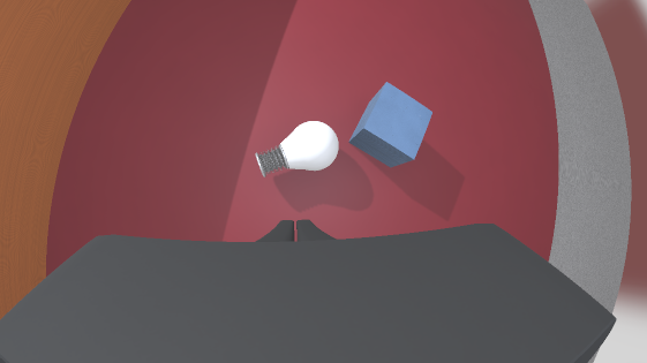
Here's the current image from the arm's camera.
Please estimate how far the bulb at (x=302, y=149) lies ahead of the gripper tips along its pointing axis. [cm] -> That'd be 12 cm.
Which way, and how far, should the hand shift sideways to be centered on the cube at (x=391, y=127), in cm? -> That's 9 cm to the right.
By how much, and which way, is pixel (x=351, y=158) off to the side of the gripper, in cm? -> Probably 6 cm to the right.
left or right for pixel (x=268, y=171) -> left
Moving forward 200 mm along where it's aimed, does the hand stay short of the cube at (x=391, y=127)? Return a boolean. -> False
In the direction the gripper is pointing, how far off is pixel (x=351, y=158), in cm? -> It's 16 cm.
